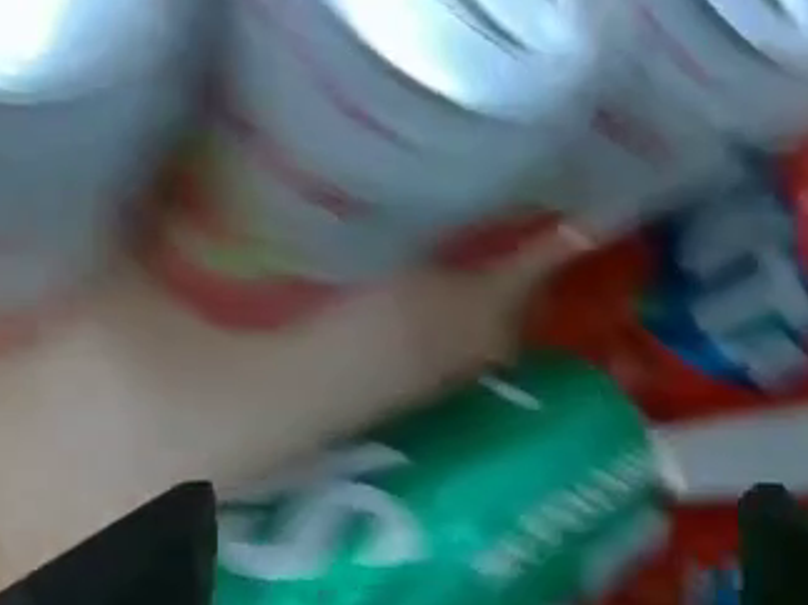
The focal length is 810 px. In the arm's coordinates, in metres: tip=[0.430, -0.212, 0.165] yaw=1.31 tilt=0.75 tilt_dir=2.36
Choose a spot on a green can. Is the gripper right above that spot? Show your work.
Green can: pixel (411, 551)
Spot straight below the gripper: (342, 549)
Error right in the image ≈ 0.015 m
Error up in the image ≈ 0.000 m
Image right, in the arm's axes = (cos(yaw), sin(yaw)) = (cos(1.31), sin(1.31)) = (0.258, 0.966)
Image up, in the arm's axes = (-sin(yaw), cos(yaw)) = (-0.966, 0.258)
Move = error right × image right + error up × image up = 0.015 × (0.258, 0.966) + 0.000 × (-0.966, 0.258) = (0.004, 0.014) m
Goal = tip + move = (0.430, -0.212) + (0.004, 0.014) = (0.434, -0.198) m
Length of the move = √(0.004² + 0.014²) = 0.015 m
Lined up (within 0.02 m)? 0.015 < 0.02, so yes
